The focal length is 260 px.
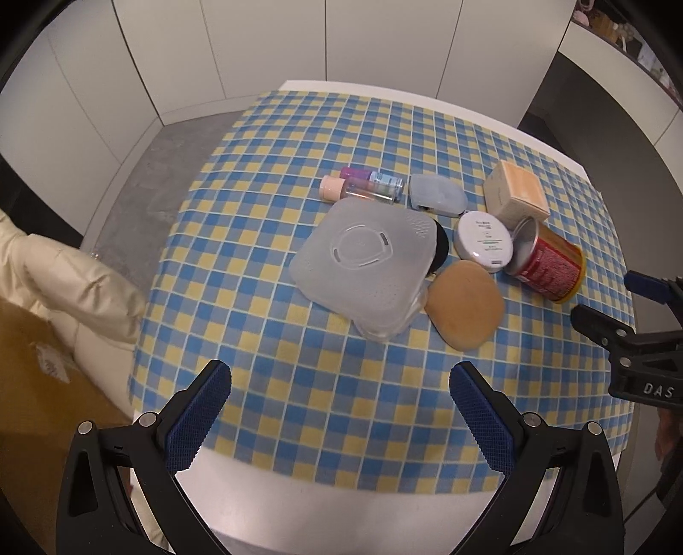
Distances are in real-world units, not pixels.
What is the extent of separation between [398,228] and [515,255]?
112 mm

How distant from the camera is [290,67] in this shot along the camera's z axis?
2.423 feet

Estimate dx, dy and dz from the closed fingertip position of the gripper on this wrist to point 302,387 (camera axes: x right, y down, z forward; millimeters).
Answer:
(-24, 30, 34)

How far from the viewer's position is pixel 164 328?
0.174m

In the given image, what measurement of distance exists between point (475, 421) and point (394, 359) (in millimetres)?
94

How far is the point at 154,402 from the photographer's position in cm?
15.3

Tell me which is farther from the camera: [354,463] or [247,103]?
[247,103]

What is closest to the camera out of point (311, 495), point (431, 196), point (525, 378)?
point (311, 495)

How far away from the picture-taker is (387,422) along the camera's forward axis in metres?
0.158

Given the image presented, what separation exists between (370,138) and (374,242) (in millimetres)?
159

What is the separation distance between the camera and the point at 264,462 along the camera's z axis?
145 millimetres

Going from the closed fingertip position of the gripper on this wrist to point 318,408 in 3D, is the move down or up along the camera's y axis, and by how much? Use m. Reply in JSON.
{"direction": "down", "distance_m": 0.043}

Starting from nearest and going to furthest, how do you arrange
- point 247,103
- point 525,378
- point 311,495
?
1. point 311,495
2. point 525,378
3. point 247,103

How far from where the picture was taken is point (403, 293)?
0.495 ft

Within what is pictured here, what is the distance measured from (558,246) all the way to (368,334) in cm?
16.5

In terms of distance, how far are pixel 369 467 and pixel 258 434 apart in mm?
78

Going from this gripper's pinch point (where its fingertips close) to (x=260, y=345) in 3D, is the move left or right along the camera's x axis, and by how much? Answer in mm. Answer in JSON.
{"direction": "left", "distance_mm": 54}

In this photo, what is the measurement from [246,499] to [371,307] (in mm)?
164

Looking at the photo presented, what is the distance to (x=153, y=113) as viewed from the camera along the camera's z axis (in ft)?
2.737

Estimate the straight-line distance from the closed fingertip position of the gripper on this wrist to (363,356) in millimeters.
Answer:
47

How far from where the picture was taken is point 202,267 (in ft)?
0.632

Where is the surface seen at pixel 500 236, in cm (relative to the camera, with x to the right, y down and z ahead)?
(13.9, -4.6, 19.1)

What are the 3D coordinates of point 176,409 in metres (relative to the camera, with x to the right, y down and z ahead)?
(-0.053, 0.039, 0.068)

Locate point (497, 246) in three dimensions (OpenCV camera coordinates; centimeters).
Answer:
(13.2, -3.6, 18.8)

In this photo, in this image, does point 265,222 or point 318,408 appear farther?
point 265,222

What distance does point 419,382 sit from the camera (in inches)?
6.56
